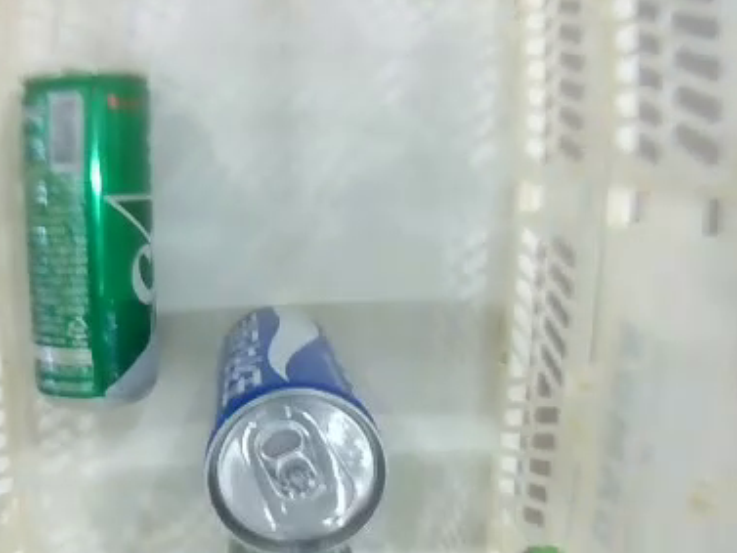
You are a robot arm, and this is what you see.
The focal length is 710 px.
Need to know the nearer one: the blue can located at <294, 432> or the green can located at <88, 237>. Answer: The blue can is closest.
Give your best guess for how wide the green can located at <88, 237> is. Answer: 1.9 in or so.
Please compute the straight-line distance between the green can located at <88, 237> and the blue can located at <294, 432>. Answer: 4.6 in
